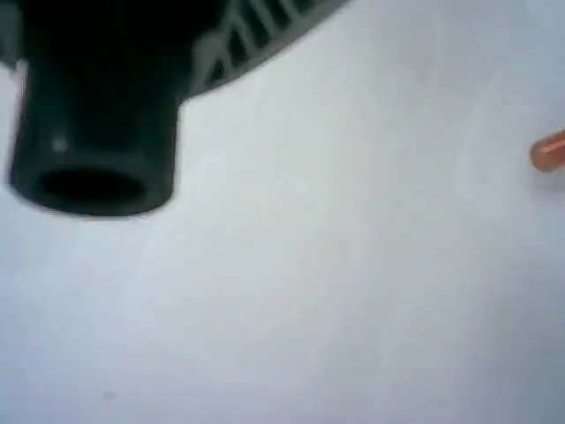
<question>Please report the distance between the lens and the spot at (24,214). Measure in m. Return JSON.</question>
<answer>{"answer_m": 0.236}</answer>
<question>Give me the depth of the spot at (507,30). Measure in m. Return JSON.</question>
<answer>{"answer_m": 0.228}</answer>
<question>What distance is the spot at (454,32) from the camera at, in m? Return JSON.</question>
<answer>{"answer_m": 0.226}</answer>
<question>Can you tell how far the spot at (527,32) is from the camera, in m? Return JSON.</question>
<answer>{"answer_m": 0.229}</answer>
<question>Estimate depth: the spot at (524,32). Measure in m. Return JSON.</question>
<answer>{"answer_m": 0.229}</answer>
<question>Need depth of the spot at (185,156) from the camera. Measure in m. Return JSON.</question>
<answer>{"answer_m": 0.235}</answer>
<question>What's the distance between the spot at (524,32) and the spot at (507,30), in m? Return JSON.</question>
<answer>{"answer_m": 0.011}</answer>
<question>What's the z-distance of the spot at (422,20) from the camera, in m? Return JSON.</question>
<answer>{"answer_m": 0.223}</answer>
